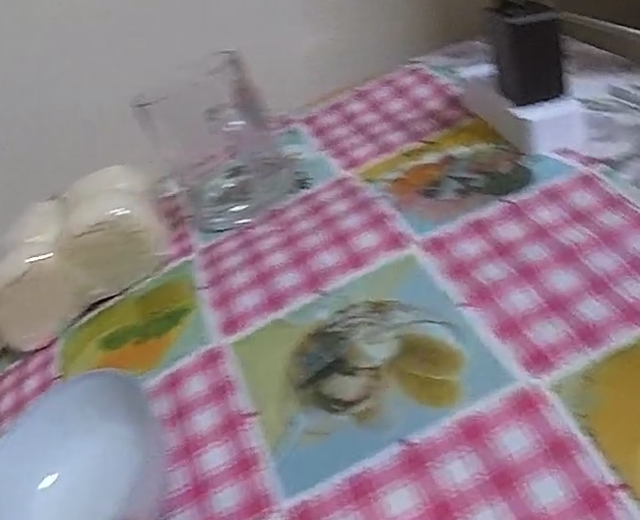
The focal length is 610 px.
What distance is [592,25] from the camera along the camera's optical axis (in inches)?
21.63

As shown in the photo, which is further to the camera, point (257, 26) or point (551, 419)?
point (257, 26)

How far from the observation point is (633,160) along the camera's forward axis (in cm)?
35.3

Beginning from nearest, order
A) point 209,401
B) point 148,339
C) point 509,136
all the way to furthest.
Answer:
point 209,401 → point 148,339 → point 509,136

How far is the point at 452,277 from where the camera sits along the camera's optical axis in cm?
31.5

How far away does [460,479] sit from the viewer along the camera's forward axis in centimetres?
22.0

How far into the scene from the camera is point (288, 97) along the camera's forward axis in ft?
2.03

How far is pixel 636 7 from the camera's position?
640mm

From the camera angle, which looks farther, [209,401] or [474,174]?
[474,174]

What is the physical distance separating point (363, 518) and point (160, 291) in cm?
24.0

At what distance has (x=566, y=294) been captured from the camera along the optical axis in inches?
11.01

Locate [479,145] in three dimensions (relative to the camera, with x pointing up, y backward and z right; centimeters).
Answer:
(8.6, -41.9, 10.9)

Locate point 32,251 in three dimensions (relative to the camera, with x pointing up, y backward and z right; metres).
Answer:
(0.018, -0.400, -0.201)

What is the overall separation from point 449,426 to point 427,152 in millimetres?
242

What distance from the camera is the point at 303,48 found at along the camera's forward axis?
1.974ft

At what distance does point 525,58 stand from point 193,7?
0.33 meters

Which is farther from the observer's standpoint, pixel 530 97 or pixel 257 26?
pixel 257 26

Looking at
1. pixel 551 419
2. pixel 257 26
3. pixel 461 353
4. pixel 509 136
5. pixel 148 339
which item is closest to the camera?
pixel 551 419

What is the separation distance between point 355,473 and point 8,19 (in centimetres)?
52.0

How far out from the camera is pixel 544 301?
0.28 m

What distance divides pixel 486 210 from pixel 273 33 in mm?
341

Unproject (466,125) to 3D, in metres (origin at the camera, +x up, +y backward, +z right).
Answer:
(0.108, -0.451, 0.108)

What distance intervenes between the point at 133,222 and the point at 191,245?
0.165 ft
